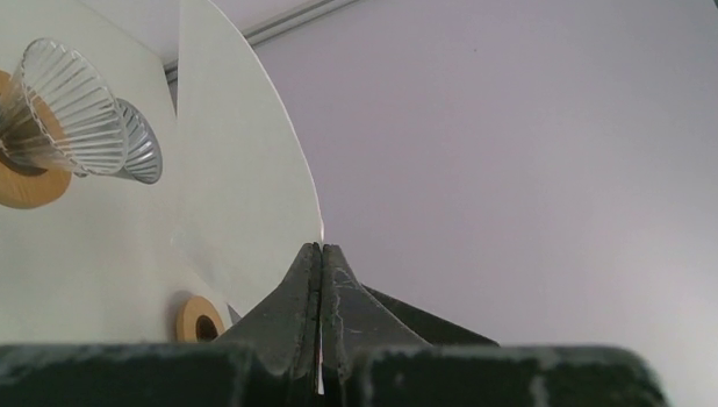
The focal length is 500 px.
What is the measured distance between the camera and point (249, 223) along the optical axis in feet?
0.547

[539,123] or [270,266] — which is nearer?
[270,266]

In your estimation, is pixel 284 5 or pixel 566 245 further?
pixel 284 5

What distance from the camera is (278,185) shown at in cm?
15.7

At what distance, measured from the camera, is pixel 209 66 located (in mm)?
170

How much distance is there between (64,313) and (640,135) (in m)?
0.868

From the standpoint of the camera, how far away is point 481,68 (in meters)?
0.894

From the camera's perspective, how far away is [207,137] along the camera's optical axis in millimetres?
175

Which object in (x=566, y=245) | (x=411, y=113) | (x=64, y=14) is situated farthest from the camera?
(x=411, y=113)

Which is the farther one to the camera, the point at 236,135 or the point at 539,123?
the point at 539,123

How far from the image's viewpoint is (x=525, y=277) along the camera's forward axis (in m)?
0.846

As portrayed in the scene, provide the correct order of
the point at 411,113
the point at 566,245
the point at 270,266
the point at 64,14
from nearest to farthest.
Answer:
the point at 270,266 → the point at 64,14 → the point at 566,245 → the point at 411,113

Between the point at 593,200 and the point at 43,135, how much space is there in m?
0.799

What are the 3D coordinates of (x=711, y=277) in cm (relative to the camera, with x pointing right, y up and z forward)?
(54.4, -11.3, 80.5)

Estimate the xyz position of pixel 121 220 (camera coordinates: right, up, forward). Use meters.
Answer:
(-0.318, -0.022, 0.646)

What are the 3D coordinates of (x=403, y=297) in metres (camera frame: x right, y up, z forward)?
(0.075, -0.161, 0.873)

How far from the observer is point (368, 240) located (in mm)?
894

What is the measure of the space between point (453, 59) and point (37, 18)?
65.4cm

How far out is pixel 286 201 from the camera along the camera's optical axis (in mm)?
156

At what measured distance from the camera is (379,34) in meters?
0.932

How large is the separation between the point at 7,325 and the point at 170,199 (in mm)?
382

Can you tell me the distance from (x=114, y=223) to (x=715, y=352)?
896 mm

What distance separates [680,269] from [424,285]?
397mm
